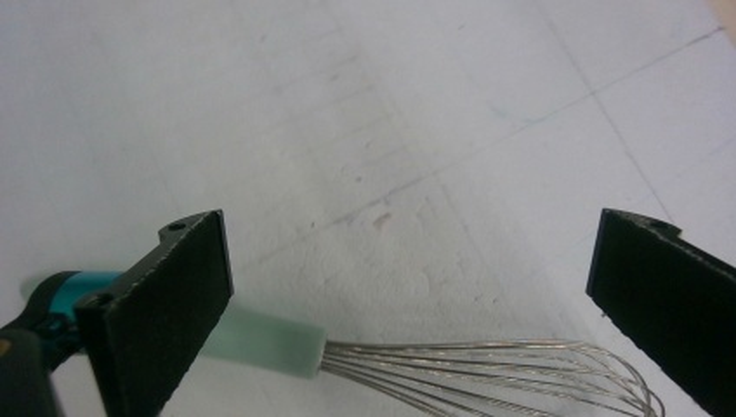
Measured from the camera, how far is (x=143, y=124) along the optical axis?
0.18 meters

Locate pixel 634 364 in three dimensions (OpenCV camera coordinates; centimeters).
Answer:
(14.7, 8.6, 20.6)

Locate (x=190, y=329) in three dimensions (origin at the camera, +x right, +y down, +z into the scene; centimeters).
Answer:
(-3.6, 2.4, 7.5)

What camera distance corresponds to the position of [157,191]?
0.18 m

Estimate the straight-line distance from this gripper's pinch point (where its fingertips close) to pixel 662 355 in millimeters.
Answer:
66

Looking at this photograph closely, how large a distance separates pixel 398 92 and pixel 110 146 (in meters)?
0.15

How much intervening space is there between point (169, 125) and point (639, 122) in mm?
277

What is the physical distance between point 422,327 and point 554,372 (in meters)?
0.07

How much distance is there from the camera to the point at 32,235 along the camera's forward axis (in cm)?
16.5

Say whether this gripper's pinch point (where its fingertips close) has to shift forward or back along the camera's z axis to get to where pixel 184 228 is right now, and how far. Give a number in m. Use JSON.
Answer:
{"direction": "back", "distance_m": 0.032}

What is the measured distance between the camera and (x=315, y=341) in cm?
17.3

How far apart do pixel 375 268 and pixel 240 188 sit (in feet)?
0.26

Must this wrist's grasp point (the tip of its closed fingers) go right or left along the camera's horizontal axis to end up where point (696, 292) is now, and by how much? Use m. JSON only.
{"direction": "right", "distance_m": 0.050}

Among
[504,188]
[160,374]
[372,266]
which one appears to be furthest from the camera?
[504,188]

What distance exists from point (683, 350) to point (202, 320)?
3.71 inches

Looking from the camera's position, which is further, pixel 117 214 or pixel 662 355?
pixel 117 214

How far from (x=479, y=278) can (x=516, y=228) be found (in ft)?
0.12

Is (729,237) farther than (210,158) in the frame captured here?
Yes

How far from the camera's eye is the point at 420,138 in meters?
0.21

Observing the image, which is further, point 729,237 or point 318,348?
point 729,237

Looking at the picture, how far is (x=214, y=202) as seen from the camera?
18.2cm

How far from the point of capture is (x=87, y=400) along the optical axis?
15.7 cm

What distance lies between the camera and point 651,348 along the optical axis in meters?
0.08

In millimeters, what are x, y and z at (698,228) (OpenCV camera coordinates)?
(204, 13, 231)

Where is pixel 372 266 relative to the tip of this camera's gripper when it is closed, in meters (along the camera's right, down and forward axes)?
(-0.006, 0.023, 0.078)

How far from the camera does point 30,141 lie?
17.2 cm

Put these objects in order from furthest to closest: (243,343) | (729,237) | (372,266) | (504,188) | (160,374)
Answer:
(729,237)
(504,188)
(372,266)
(243,343)
(160,374)
